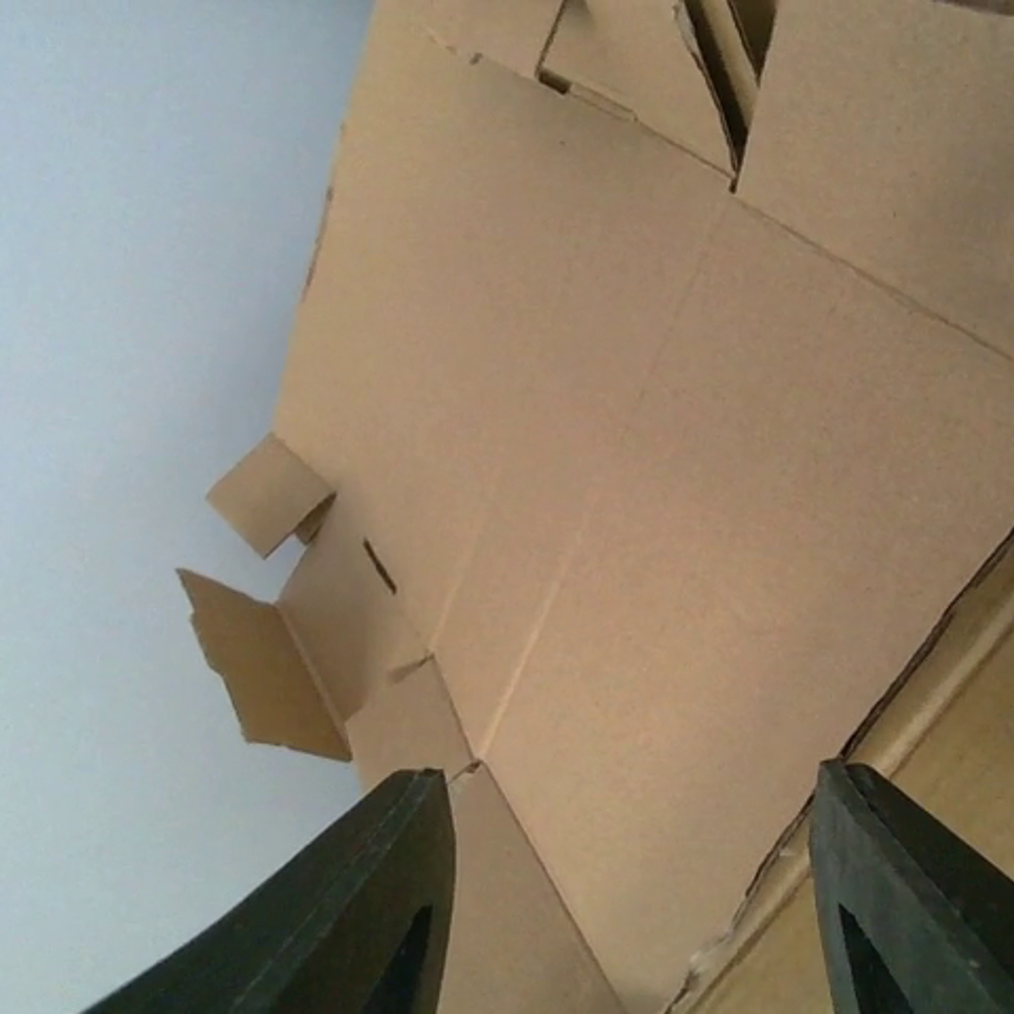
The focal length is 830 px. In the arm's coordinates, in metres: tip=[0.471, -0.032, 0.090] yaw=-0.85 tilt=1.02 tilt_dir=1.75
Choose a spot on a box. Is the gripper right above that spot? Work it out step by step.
Box: at (685, 381)
Spot straight below the gripper: (959, 732)
Error right in the picture: about -0.060 m
Error up in the picture: about 0.066 m
Picture right, in the arm's axes = (cos(yaw), sin(yaw)) = (cos(-0.85), sin(-0.85)) = (0.660, -0.751)
Picture up, in the arm's axes = (-sin(yaw), cos(yaw)) = (0.751, 0.660)
Move = error right * picture right + error up * picture up = -0.060 * (0.660, -0.751) + 0.066 * (0.751, 0.660) = (0.010, 0.089) m
Goal = tip + move = (0.471, -0.032) + (0.010, 0.089) = (0.481, 0.057) m
Distance to move = sqrt(0.010^2 + 0.089^2) = 0.090 m
Lined up (within 0.02 m)? 0.090 >= 0.02, so no
